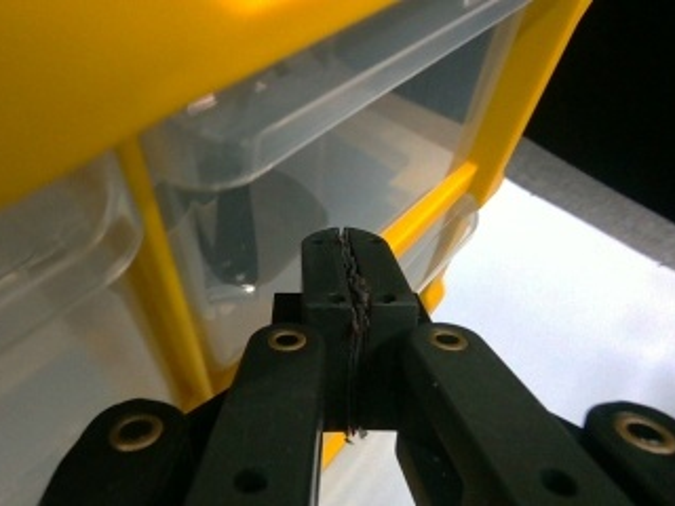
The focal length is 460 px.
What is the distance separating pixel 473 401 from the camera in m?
0.06

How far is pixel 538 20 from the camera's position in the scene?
12.9 centimetres

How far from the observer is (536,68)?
0.450 ft

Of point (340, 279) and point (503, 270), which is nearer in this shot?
point (340, 279)

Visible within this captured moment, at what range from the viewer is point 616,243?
44.2cm

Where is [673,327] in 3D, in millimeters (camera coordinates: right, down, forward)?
(271, 61, 394)

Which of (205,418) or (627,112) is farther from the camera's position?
(627,112)

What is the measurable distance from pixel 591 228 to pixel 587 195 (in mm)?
1020

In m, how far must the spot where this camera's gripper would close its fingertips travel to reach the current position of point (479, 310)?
0.30

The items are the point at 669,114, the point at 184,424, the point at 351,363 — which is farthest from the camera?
the point at 669,114

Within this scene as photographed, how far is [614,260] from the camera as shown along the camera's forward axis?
430mm

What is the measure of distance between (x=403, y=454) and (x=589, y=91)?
1304 millimetres

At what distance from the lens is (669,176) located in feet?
3.89

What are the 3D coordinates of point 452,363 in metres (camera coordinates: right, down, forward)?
(0.017, 0.017, 0.071)

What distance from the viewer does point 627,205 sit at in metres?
1.34

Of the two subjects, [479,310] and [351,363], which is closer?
[351,363]

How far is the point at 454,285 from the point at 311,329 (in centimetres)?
33.5

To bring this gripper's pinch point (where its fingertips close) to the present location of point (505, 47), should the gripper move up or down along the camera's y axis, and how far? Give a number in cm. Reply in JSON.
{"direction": "up", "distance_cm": 6.7}

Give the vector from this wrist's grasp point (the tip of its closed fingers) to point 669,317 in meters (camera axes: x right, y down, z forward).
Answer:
(0.272, 0.045, 0.285)

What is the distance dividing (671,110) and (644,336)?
0.93 meters

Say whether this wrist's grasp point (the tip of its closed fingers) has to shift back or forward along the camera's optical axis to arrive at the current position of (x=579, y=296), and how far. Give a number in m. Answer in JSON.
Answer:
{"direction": "forward", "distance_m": 0.291}

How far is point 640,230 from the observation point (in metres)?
1.29

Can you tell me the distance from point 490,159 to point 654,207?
1.34m

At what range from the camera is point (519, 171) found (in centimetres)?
138.2

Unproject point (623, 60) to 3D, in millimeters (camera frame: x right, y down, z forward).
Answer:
(614, -418, 1042)

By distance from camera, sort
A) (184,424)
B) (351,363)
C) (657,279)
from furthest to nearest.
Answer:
(657,279), (351,363), (184,424)

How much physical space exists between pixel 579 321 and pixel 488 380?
36.8 cm
